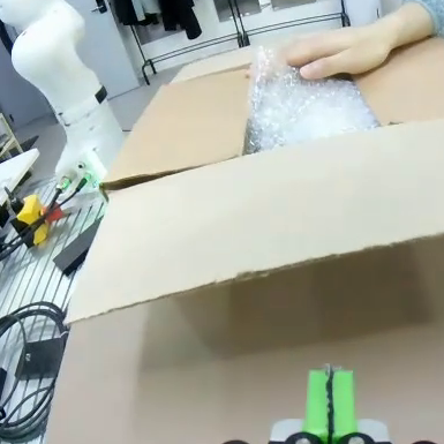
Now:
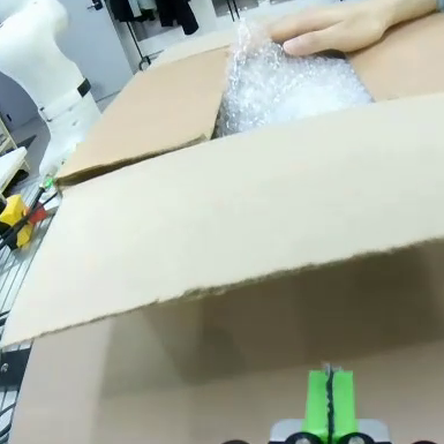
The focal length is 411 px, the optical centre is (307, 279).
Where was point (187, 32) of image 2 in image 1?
[190, 37]
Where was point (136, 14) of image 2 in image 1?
[140, 18]
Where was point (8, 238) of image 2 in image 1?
[26, 236]
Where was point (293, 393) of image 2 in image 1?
[308, 365]
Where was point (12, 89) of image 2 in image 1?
[15, 89]
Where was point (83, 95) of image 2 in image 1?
[100, 101]
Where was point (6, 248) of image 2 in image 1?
[23, 246]
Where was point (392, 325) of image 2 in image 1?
[389, 311]
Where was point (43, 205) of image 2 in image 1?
[60, 206]
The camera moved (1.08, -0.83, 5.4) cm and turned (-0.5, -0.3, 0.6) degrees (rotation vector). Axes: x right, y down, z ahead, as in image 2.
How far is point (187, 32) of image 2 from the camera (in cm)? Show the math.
Same point in image 1: (190, 37)
Lens distortion: too large to triangulate
Estimated depth ≈ 343.3 cm
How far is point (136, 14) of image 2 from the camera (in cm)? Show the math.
Same point in image 1: (140, 18)
Lens distortion: too large to triangulate
Estimated depth ≈ 306.0 cm
